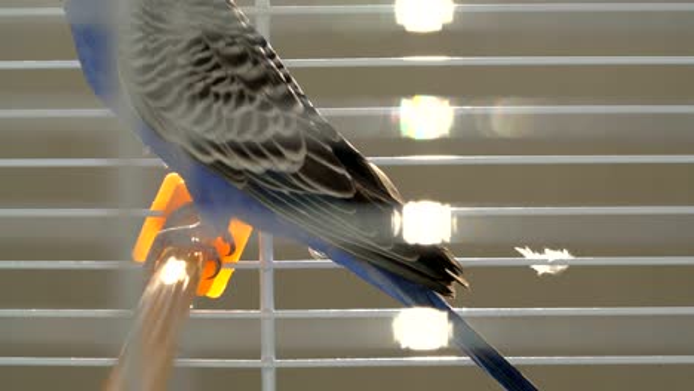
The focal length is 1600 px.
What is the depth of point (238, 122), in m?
0.35
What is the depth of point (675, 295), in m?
0.44
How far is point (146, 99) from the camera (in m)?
0.35
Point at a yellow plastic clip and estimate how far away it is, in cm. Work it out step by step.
Position in the image: (157, 222)
Edge pixels: (153, 202), (232, 273)
Size in the image = √((232 − 153)² + (273 − 202)²) = 106 px
Real size ≈ 2.4 cm
Depth = focal length × real size ÷ size in the image = 1600 × 2.4 ÷ 106 = 36.2 cm
